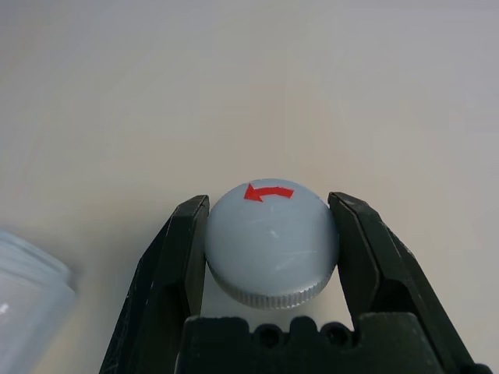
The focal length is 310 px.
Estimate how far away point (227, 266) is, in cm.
10.3
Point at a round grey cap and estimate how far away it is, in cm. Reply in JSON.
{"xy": [270, 241], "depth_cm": 10.3}
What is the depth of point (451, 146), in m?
0.18
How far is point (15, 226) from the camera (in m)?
0.18
